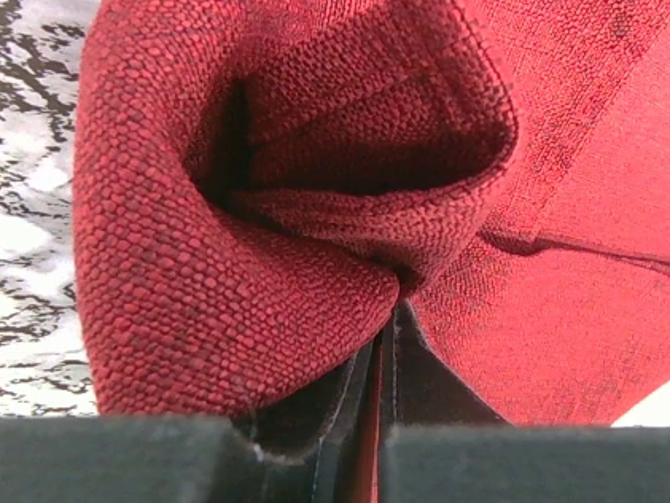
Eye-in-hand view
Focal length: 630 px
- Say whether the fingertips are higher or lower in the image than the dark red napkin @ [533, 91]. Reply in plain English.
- In the image, the fingertips appear lower than the dark red napkin @ [533, 91].
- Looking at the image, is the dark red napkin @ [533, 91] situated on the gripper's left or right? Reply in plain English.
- Relative to the gripper, the dark red napkin @ [533, 91] is on the right.
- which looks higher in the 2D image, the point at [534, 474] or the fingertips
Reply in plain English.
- The fingertips are higher in the 2D image.
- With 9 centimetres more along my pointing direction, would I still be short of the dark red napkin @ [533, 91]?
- No
